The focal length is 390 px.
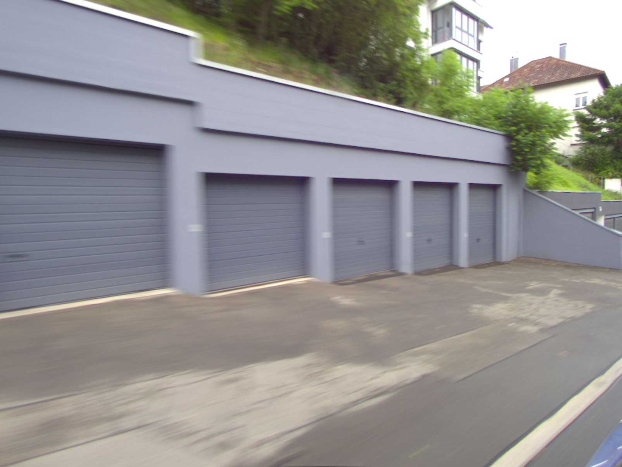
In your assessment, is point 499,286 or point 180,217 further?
point 499,286

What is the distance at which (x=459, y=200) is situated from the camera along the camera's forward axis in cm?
1196

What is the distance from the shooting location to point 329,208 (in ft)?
27.9

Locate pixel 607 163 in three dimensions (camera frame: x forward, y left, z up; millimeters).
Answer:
(28795, -22755, 5139)

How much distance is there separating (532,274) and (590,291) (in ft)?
7.12

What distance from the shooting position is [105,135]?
5.74 m

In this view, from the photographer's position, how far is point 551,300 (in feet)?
24.6

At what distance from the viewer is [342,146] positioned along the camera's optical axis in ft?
28.5

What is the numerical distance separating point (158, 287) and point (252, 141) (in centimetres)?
301

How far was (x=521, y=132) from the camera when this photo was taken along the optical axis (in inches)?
522

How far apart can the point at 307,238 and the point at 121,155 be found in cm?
393

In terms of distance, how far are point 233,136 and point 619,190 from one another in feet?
89.0

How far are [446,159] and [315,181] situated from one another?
16.5ft

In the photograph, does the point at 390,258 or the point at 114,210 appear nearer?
the point at 114,210

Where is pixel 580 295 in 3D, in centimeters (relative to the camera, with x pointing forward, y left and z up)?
(807, -577, -129)

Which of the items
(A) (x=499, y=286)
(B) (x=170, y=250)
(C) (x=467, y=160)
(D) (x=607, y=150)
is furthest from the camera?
(D) (x=607, y=150)

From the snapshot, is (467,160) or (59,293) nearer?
(59,293)

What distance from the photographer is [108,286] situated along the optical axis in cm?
613

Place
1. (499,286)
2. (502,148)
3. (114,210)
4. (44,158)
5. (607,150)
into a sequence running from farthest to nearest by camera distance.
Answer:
(607,150), (502,148), (499,286), (114,210), (44,158)

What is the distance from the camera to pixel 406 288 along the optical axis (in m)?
8.18

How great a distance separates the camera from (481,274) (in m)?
10.4

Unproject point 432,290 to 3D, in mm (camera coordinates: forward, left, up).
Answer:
(7987, -2538, -1139)

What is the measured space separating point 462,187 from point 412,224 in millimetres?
2455
